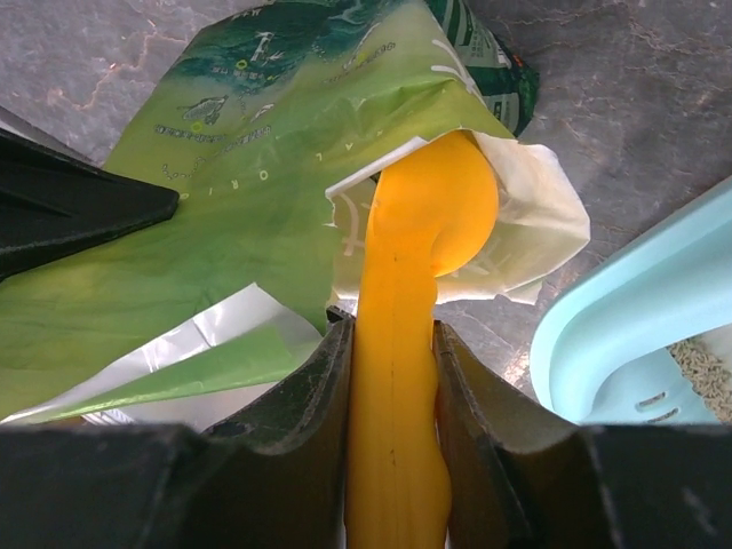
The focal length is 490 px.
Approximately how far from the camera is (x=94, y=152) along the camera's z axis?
1.872 feet

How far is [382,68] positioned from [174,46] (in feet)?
1.121

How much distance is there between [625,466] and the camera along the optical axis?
0.103 ft

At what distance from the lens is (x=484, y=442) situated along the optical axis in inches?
2.49

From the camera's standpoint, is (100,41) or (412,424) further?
(100,41)

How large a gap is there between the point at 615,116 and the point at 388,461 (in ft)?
0.938

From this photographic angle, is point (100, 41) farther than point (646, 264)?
Yes

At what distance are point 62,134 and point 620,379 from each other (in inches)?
24.46

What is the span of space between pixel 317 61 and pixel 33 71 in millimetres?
504

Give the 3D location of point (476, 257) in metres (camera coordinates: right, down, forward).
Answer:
(0.039, -0.006, 0.172)

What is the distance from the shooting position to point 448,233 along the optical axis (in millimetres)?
149

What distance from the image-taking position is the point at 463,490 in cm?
7.5

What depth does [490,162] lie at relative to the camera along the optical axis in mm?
157

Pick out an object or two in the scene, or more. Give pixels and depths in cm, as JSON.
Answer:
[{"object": "orange scoop", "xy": [411, 287], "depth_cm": 12.9}]

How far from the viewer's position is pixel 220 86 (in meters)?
0.236

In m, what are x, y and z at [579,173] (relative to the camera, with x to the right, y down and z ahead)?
(0.145, -0.069, 0.324)

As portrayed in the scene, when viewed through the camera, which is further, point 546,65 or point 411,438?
point 546,65

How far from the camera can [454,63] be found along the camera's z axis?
16.9 centimetres
